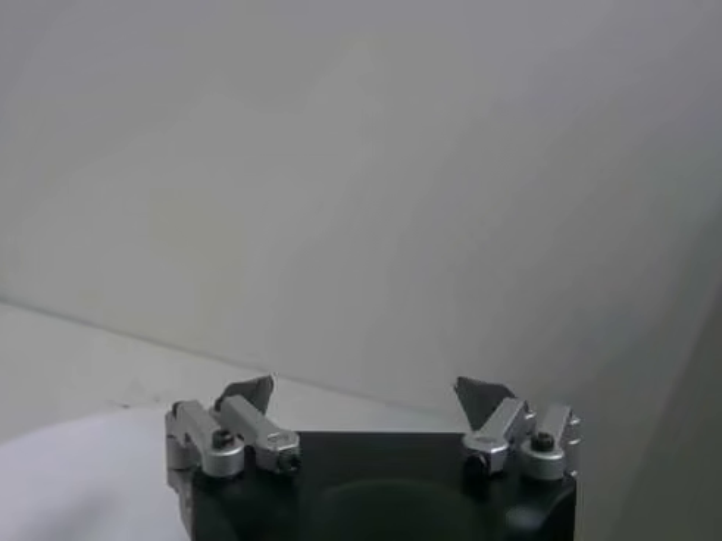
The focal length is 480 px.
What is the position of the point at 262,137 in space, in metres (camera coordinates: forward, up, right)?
(0.511, 0.142, -0.106)

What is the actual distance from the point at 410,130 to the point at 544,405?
0.340 meters

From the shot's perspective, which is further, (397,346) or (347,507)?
(397,346)

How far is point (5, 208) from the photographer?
52.6 cm

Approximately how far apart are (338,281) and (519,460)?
0.387 meters

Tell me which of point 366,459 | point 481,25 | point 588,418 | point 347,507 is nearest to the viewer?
point 347,507

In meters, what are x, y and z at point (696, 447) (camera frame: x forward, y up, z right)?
(0.560, -0.203, 0.383)

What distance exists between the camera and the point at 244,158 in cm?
51.5

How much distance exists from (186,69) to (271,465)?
1.583 ft

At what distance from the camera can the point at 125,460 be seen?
32.2 cm

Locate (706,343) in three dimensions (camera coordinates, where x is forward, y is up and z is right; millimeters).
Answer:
(542, -81, 382)

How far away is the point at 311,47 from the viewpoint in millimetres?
495

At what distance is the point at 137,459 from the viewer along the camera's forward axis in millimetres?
329

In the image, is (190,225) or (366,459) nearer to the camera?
(366,459)

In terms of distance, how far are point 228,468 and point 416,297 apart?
41.0 cm

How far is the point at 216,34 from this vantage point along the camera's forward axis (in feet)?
1.636

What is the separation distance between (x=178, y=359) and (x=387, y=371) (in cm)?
23.2

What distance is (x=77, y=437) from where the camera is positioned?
1.015ft

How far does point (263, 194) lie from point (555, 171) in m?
0.310

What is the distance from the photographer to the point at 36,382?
1.314ft

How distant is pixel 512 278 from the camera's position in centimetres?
53.1

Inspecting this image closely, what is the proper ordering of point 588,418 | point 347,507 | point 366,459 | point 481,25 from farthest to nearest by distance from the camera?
point 588,418 > point 481,25 > point 366,459 > point 347,507

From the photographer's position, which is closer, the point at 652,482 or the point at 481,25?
the point at 481,25
